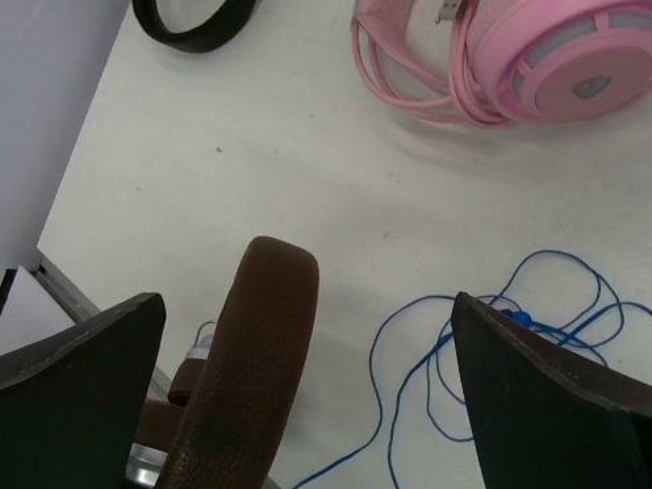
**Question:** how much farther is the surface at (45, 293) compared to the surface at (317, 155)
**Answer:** Approximately 20.2cm.

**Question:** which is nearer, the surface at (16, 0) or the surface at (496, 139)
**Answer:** The surface at (496, 139) is nearer.

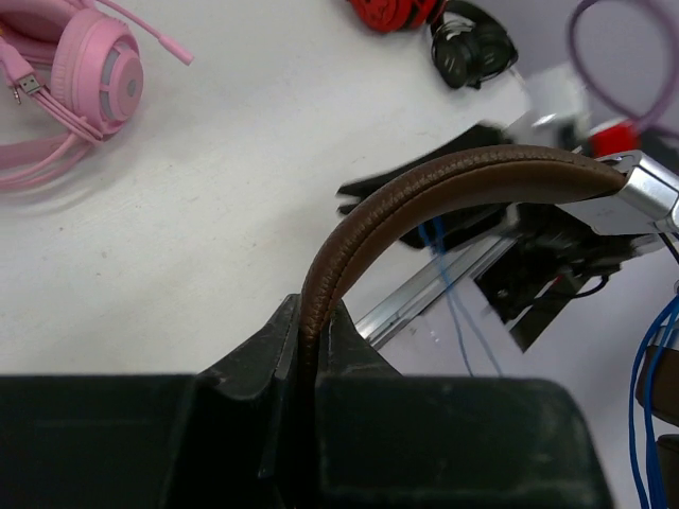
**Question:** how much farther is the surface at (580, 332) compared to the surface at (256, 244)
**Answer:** Approximately 11.9cm.

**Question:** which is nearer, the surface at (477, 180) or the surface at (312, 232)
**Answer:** The surface at (477, 180) is nearer.

